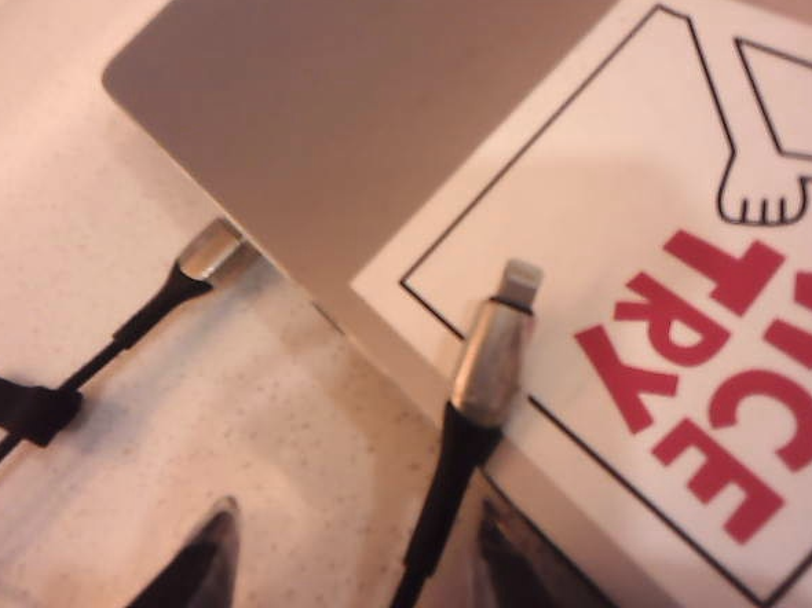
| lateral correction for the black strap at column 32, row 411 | 3.4 inches left |
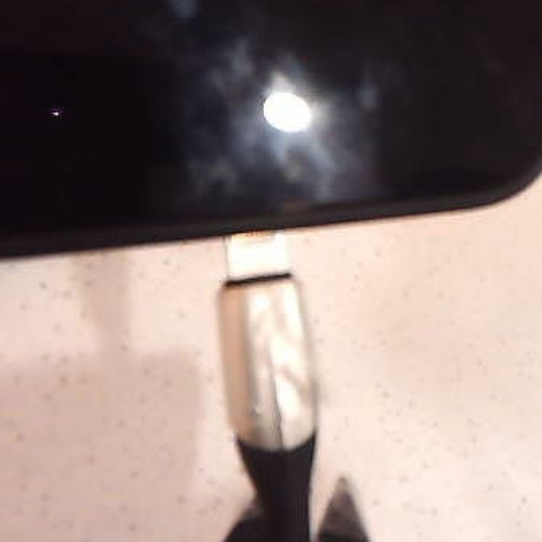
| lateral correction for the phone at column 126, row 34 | 0.6 inches left |
